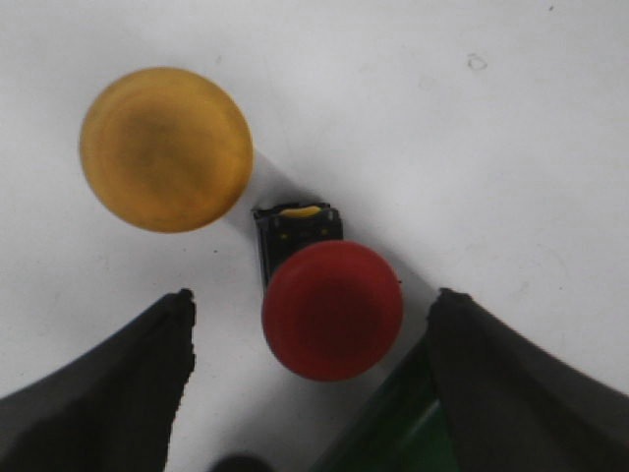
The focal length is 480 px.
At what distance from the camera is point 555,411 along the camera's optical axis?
0.071 m

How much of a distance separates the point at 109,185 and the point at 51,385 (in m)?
0.047

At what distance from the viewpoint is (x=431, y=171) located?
209mm

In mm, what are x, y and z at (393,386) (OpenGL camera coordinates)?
(25, -55, -153)

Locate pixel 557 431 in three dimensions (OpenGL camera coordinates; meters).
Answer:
(0.035, -0.031, -0.070)

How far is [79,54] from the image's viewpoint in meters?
0.171

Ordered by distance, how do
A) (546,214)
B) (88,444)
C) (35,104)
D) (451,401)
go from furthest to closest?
(546,214), (35,104), (451,401), (88,444)

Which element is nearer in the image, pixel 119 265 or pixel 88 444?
pixel 88 444

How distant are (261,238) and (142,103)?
6.9cm

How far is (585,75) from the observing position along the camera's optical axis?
21.7 cm

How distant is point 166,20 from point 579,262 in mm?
212

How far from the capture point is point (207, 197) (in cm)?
11.4

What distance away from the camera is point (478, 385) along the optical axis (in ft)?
0.315

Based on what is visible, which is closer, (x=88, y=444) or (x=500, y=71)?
(x=88, y=444)

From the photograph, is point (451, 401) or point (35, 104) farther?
point (35, 104)

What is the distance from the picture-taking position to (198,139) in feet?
0.366

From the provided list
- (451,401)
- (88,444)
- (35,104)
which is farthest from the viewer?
(35,104)

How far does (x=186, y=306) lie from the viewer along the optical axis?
117 millimetres

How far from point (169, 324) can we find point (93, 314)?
101 millimetres

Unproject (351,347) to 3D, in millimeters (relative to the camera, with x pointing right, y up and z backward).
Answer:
(10, -36, -130)

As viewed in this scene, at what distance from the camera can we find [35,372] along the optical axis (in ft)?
0.617

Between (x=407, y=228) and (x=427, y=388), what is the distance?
7.9 centimetres
